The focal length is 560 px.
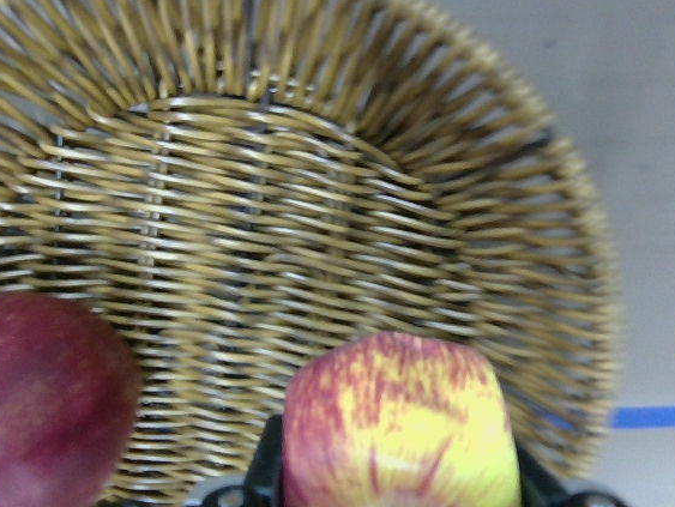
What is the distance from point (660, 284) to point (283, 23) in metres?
0.166

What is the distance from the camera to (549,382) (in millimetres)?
193

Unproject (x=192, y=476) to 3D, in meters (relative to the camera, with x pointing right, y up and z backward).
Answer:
(-0.058, -0.090, -0.223)

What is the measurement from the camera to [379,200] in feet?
0.641

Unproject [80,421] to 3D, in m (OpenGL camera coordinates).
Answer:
(-0.071, -0.046, -0.153)

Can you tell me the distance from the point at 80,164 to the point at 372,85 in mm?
101

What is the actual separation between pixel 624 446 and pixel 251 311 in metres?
0.167

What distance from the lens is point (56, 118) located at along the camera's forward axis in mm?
182

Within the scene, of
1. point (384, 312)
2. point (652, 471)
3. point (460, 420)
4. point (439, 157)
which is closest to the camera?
point (460, 420)

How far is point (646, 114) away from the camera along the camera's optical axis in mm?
192

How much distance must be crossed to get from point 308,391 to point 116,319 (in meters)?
0.104

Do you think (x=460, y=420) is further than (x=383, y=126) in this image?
No

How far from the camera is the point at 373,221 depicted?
0.648 ft

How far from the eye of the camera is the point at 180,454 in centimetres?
22.1

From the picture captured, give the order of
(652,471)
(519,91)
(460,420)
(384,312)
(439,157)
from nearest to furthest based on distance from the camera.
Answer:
(460,420), (519,91), (439,157), (384,312), (652,471)

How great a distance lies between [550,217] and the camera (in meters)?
0.170

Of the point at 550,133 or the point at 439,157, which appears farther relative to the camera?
the point at 439,157

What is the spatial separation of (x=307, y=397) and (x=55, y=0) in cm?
12.2

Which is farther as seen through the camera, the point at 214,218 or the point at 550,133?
the point at 214,218

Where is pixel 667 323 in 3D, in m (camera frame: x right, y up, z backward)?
(0.128, -0.027, -0.217)

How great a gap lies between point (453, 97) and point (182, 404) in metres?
0.149

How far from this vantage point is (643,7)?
181 millimetres

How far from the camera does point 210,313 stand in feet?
0.669
